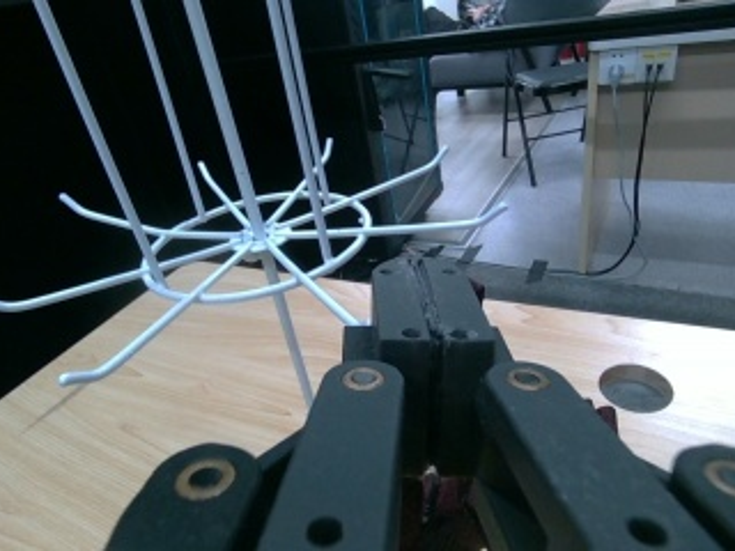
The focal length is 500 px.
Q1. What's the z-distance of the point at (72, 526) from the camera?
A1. About 354 mm.

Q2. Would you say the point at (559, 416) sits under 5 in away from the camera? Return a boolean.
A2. True

